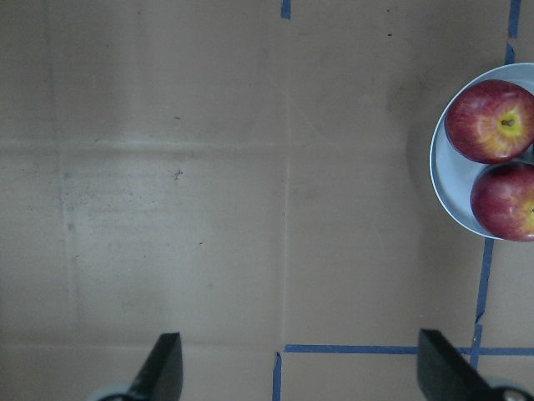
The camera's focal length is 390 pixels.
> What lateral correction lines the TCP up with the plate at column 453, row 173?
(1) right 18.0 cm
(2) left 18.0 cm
1
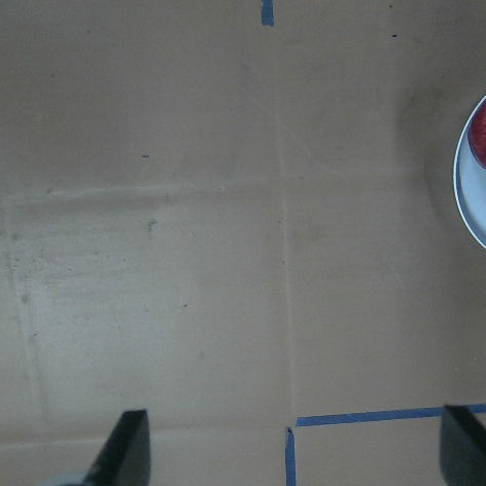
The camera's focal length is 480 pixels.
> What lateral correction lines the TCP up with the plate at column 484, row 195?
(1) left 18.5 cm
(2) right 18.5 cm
2
